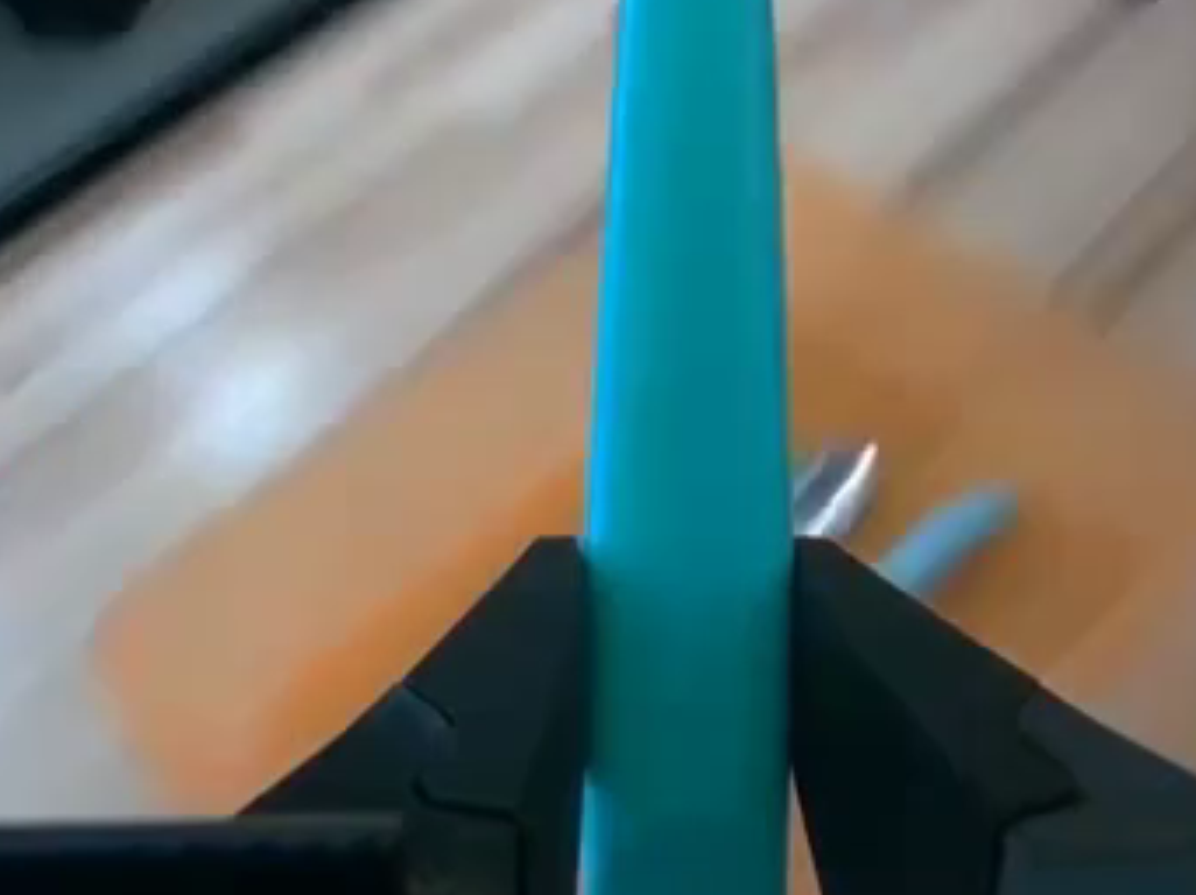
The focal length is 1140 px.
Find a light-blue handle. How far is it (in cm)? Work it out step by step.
Position in the image: (690, 554)
Edges: (599, 337), (781, 337)
Span in the image = 781 − 599 = 182 px
True span ≈ 1.7 cm
Depth = focal length × true span / span in the image = 1140 × 1.7 / 182 = 10.6 cm
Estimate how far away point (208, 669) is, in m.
0.370
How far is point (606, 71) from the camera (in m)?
0.525
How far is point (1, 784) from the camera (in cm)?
36.0
